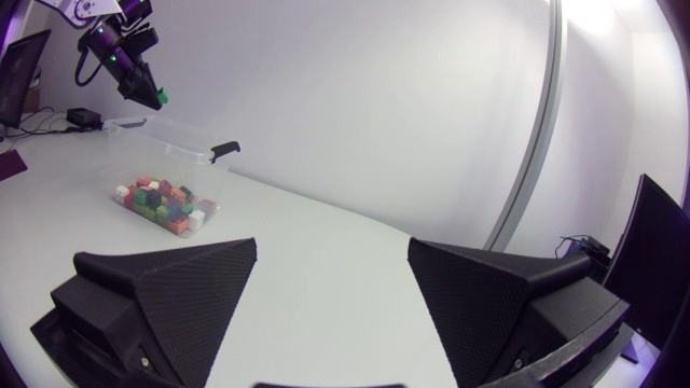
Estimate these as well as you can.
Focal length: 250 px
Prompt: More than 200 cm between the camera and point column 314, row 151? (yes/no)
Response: no

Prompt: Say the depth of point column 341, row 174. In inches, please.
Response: 32.0

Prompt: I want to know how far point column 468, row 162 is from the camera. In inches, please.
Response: 30.8

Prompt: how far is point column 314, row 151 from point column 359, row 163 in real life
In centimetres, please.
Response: 15.3

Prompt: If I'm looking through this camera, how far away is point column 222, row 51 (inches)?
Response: 27.7

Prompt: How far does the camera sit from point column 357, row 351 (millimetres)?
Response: 293

